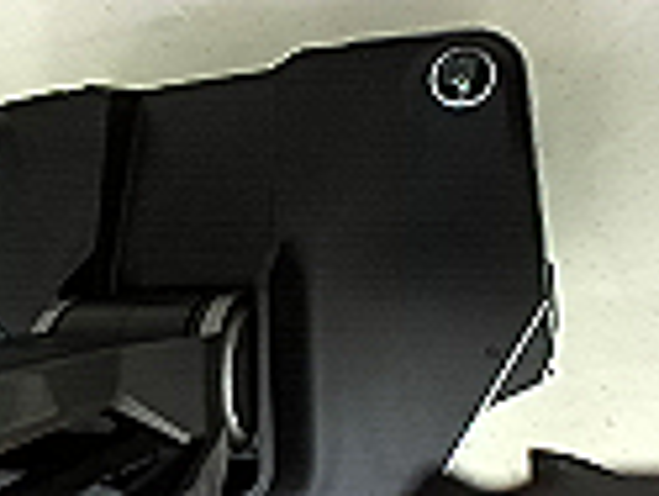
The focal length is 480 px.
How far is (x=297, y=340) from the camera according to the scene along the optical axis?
1.304ft

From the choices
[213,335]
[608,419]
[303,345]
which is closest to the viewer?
[213,335]

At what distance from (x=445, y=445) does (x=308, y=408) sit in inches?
4.31

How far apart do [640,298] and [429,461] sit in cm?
42.2

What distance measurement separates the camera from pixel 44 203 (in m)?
0.493

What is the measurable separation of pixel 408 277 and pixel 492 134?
0.139 m

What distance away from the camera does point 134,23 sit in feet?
2.642

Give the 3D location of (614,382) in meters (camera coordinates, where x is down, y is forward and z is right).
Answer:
(0.172, 0.630, 0.363)

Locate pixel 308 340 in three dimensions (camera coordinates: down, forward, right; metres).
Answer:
(0.077, 0.397, -0.018)

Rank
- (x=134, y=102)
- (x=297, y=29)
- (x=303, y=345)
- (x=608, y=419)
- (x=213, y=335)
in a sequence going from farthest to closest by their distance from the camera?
(x=297, y=29), (x=608, y=419), (x=134, y=102), (x=303, y=345), (x=213, y=335)

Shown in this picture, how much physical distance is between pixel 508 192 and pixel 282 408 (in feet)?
0.843

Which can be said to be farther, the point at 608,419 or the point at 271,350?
the point at 608,419

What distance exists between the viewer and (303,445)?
38.2cm

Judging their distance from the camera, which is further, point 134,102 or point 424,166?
point 134,102

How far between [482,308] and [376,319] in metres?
0.084

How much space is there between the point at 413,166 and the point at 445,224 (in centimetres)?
5.7

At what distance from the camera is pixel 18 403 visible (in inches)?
7.78

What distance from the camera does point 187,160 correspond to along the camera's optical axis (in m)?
0.505

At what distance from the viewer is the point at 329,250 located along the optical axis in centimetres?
41.1

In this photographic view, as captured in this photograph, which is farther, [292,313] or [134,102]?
[134,102]

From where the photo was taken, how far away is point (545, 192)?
0.657m

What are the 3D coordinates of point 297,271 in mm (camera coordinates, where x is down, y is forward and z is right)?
(20, 409, -27)

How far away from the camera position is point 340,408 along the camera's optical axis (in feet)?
1.265
